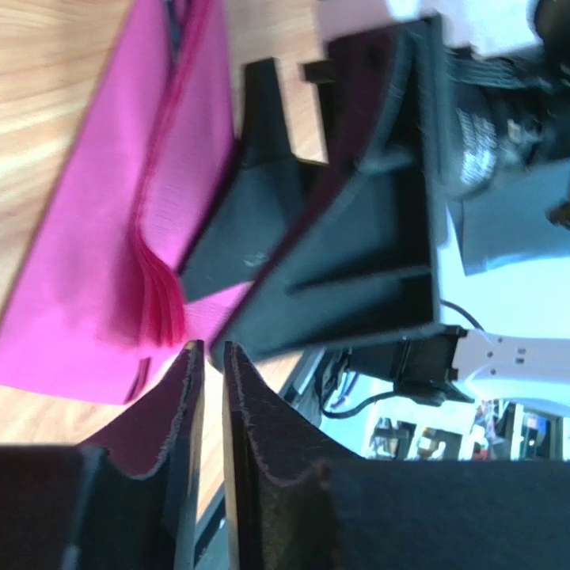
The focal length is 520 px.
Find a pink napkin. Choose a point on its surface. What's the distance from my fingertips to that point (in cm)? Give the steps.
Where the fingertips would meet: at (213, 355), depth ≈ 14.9 cm
Pink napkin: at (98, 321), depth ≈ 21.0 cm
Ahead = object depth − fingertip depth = 21.0 − 14.9 = 6.1 cm
Right of the fingertips ≈ -4.7 cm
Down from the fingertips ≈ -0.6 cm
Distance = √(ahead² + right² + down²) = √(6.1² + (-4.7)² + (-0.6)²) = 7.7 cm
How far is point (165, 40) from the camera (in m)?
0.207
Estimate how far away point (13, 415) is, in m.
0.181
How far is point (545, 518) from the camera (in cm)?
3.1
